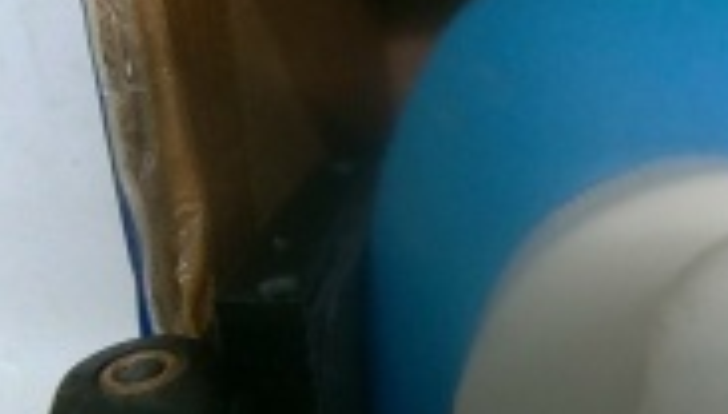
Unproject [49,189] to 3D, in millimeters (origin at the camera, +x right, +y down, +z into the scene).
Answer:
(-90, -6, 279)

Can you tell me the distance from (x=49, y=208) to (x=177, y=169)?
20.3 cm

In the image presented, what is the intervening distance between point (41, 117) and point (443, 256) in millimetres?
224

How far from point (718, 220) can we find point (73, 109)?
0.243 m

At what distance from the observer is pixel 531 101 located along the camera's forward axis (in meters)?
0.074

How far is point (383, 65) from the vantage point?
0.234m

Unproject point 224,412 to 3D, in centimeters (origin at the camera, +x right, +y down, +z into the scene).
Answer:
(-1.0, 1.5, 7.0)

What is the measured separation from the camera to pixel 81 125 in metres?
0.273

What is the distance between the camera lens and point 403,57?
0.806ft

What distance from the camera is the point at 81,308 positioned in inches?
11.23

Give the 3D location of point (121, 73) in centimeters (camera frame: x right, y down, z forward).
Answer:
(-2.2, -1.3, 8.6)

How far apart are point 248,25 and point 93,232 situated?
177mm

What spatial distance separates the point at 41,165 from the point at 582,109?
0.773 ft

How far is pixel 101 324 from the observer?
285 millimetres

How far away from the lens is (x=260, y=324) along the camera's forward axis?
7.3cm

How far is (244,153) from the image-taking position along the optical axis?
90mm

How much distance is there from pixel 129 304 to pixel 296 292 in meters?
0.218

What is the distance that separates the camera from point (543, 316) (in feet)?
0.195
